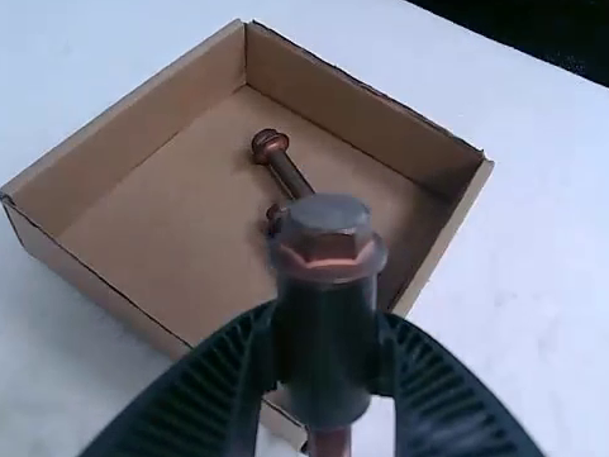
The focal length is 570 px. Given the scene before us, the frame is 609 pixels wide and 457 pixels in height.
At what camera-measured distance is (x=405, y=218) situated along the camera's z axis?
0.969 feet

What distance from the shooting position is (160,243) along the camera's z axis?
0.27m

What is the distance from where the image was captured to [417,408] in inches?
3.73

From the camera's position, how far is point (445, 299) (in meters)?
0.28

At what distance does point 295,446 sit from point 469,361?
91 mm

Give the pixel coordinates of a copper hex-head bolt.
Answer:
[322, 291]

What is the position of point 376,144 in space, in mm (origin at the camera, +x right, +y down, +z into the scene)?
(39, -45, 306)

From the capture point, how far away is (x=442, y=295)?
27.8cm

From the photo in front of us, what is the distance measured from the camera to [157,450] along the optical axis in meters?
0.09

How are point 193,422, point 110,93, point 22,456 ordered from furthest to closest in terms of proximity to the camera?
1. point 110,93
2. point 22,456
3. point 193,422

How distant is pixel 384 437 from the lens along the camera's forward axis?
0.773ft

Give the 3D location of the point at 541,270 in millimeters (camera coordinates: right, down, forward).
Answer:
(126, 22, 298)

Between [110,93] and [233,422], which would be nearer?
[233,422]

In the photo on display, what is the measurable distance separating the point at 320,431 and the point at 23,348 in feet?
0.52

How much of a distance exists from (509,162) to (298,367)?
0.854 ft

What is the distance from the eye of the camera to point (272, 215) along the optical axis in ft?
0.92

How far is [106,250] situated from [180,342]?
0.237 feet
